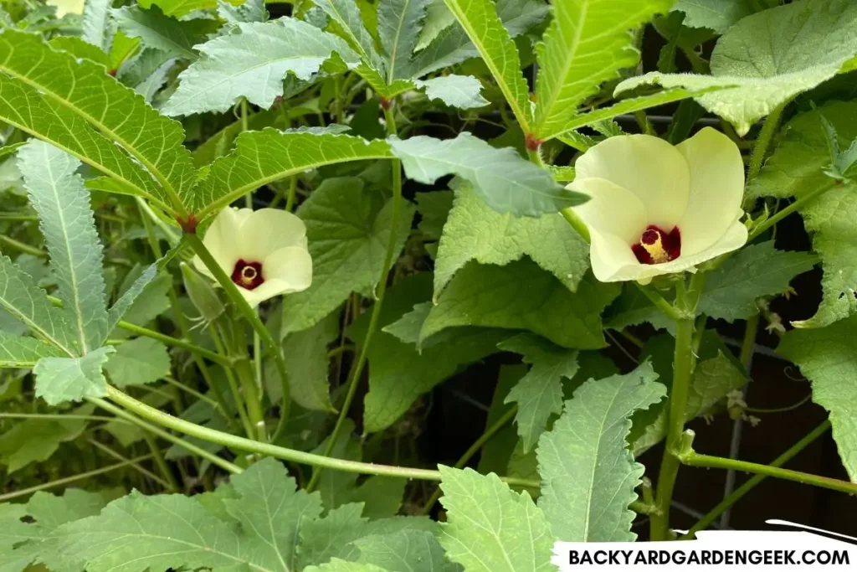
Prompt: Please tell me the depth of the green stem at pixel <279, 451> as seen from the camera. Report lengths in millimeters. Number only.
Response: 418

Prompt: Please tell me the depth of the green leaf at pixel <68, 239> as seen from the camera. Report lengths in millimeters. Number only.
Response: 422

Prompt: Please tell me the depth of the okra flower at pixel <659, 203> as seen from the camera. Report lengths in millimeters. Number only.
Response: 389

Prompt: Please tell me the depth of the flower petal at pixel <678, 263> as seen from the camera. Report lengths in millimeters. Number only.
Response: 355

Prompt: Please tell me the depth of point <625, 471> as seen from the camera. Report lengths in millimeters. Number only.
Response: 356

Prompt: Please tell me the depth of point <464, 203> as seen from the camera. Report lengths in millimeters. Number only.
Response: 413

